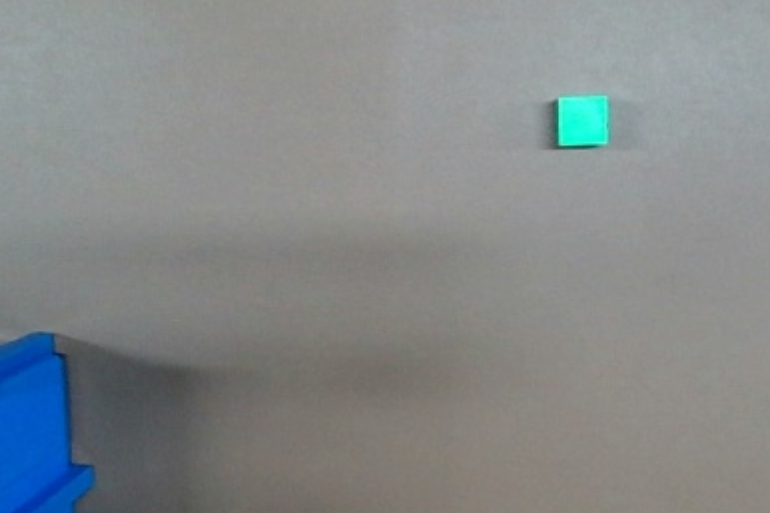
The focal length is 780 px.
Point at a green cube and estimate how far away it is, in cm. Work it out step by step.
Pixel: (581, 114)
Edges: (557, 121), (609, 121)
Size in the image = 609 − 557 = 52 px
Real size ≈ 3.7 cm
Distance = focal length × real size / size in the image = 780 × 3.7 / 52 = 55.5 cm
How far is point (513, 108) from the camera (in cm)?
58.5
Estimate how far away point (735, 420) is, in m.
0.623
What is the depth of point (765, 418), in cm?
62.2
